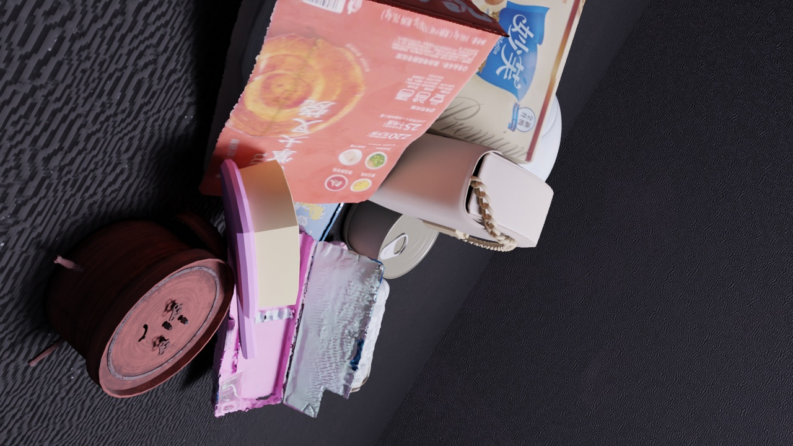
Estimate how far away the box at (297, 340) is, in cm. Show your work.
Edges: (306, 233), (306, 414)
Physical size ≈ 19.4 cm
Size in the image = 414 - 233 = 181 px
Focal length ≈ 570 px
Depth = focal length * physical size / size in the image = 570 * 19.4 / 181 = 61.1 cm
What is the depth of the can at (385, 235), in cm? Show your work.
Edges: (347, 212), (421, 260)
Physical size ≈ 12.4 cm
Size in the image = sqrt((421 - 347)^2 + (260 - 212)^2) = 88 px
Depth = focal length * physical size / size in the image = 570 * 12.4 / 88 = 80.3 cm
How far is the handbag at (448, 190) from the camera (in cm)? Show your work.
Edges: (392, 169), (547, 216)
Physical size ≈ 17.4 cm
Size in the image = sqrt((547 - 392)^2 + (216 - 169)^2) = 162 px
Depth = focal length * physical size / size in the image = 570 * 17.4 / 162 = 61.2 cm
